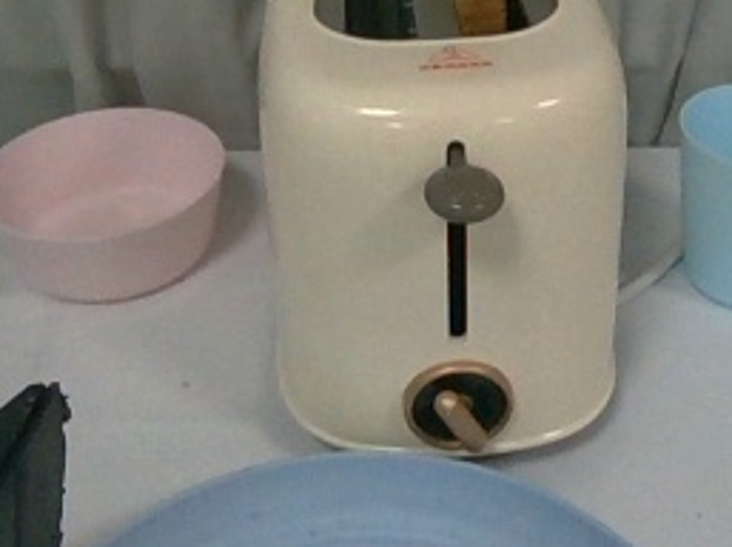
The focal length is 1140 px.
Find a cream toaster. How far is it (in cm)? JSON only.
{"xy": [442, 166], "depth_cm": 35.7}
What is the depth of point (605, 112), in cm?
37.1
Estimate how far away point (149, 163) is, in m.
0.588
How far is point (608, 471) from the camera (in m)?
0.431
